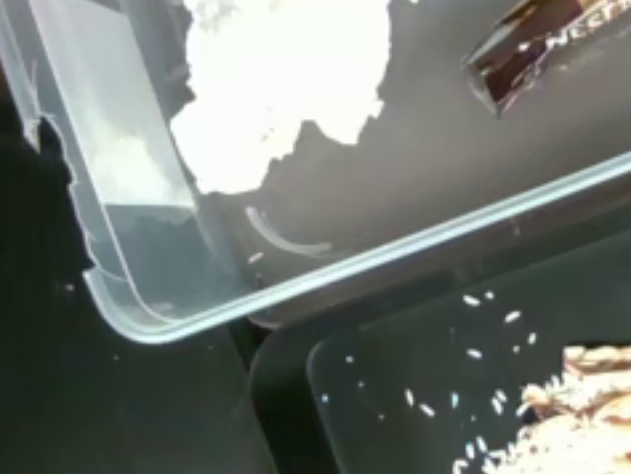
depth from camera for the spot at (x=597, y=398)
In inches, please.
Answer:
I'd say 12.6 in.
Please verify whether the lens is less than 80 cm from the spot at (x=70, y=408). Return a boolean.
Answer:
true
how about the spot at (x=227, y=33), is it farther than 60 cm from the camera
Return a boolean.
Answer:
false
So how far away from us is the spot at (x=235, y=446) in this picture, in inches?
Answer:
14.4 in, roughly.
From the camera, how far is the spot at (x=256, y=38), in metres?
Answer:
Roughly 0.315 m.
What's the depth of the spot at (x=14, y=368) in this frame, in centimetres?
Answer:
About 39.9 cm.
